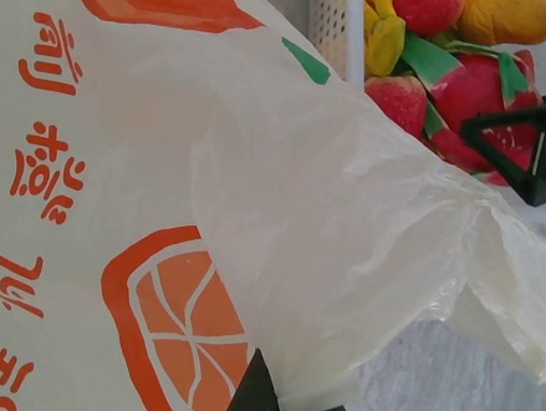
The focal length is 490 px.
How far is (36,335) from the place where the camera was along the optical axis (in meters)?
0.22

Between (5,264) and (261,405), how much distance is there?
19.4 centimetres

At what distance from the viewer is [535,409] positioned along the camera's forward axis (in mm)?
560

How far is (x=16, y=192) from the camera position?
0.22 metres

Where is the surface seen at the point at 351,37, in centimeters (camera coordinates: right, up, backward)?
(5.1, 11.0, -31.6)

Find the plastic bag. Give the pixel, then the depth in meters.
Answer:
(67, 203), 0.214 meters

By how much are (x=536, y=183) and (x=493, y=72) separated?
0.354 ft

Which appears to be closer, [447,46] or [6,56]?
[6,56]

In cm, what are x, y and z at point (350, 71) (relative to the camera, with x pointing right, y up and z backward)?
(5.0, 8.6, -31.3)

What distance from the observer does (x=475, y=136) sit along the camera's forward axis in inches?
13.60

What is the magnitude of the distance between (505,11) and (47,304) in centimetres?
39.6

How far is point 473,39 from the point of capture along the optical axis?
16.22 inches

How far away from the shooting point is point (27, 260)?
0.22 meters

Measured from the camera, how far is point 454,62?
0.37 m

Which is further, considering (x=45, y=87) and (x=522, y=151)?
(x=522, y=151)

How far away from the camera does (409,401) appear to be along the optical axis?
0.45 m

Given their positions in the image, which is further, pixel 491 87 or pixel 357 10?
pixel 491 87

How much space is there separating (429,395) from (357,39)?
1.122 ft
